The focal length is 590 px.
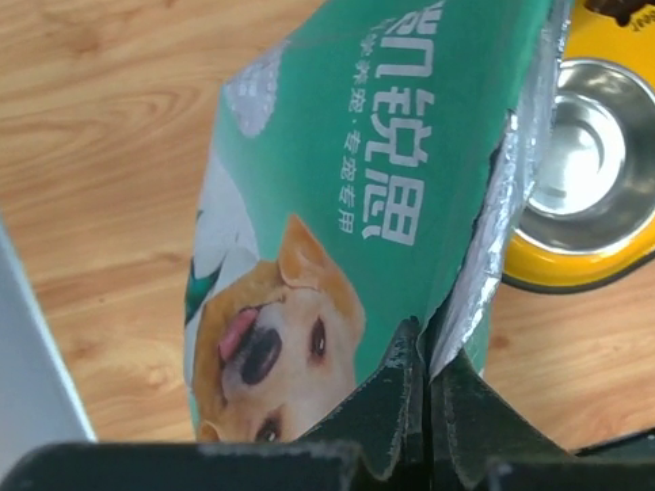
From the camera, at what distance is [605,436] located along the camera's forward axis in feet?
1.546

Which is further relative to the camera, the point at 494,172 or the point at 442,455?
the point at 494,172

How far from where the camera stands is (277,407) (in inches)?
7.23

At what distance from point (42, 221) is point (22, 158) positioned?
4.9 centimetres

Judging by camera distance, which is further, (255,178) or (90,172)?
(90,172)

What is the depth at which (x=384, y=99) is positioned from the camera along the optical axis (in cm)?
15.5

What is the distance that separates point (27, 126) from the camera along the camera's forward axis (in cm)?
48.5

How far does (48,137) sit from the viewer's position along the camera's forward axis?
0.485 meters

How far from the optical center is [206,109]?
0.467 meters

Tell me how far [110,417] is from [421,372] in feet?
1.547

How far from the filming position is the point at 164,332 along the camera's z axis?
501 millimetres

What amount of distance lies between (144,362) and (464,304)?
1.451ft

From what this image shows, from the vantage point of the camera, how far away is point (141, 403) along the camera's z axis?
1.685 ft

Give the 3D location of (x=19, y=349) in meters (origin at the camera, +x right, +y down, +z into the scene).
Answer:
(-0.243, 0.084, 0.517)

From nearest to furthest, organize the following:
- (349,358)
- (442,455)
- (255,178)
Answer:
(442,455)
(349,358)
(255,178)

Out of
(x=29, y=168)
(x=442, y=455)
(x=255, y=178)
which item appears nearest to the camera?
(x=442, y=455)

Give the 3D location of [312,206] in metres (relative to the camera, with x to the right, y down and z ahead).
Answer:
(-0.004, -0.012, 0.180)

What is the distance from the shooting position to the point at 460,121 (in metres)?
0.132

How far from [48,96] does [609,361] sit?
1.602ft

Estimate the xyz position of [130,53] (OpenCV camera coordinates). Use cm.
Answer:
(-14.2, -14.1, 46.7)

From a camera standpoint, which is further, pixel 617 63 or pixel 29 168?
pixel 29 168

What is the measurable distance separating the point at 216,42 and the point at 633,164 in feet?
1.072

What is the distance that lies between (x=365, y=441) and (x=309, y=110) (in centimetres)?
12.8
